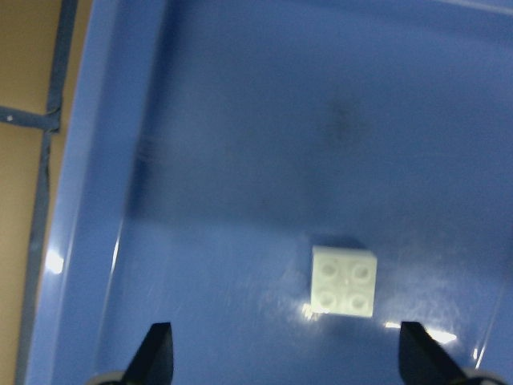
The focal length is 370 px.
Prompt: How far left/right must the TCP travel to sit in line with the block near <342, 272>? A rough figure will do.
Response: 4cm right.

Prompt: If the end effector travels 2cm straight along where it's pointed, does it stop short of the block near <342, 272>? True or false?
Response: True.

